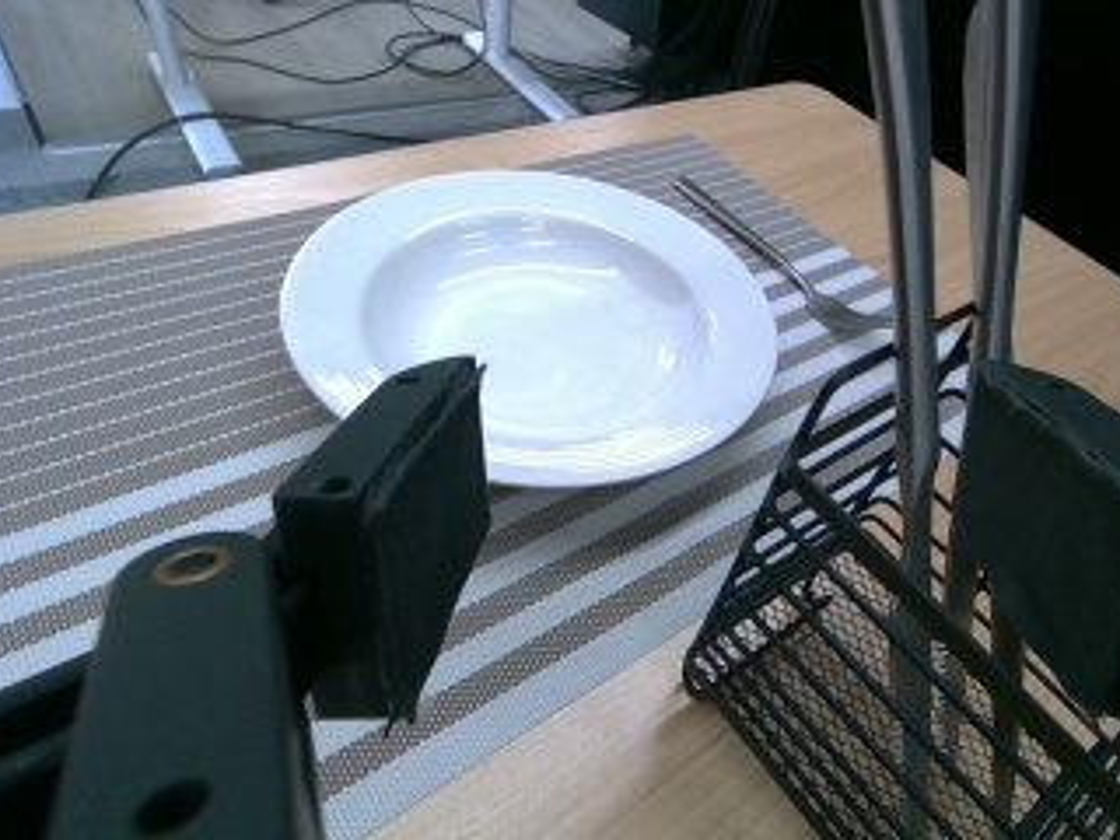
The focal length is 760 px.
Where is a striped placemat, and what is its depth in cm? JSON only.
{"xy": [131, 418], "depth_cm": 29.1}
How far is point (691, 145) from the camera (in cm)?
53.2
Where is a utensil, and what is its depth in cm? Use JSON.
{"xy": [831, 313], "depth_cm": 42.1}
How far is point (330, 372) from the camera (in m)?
0.280
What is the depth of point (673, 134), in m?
0.539
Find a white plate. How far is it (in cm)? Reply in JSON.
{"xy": [537, 271], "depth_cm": 38.5}
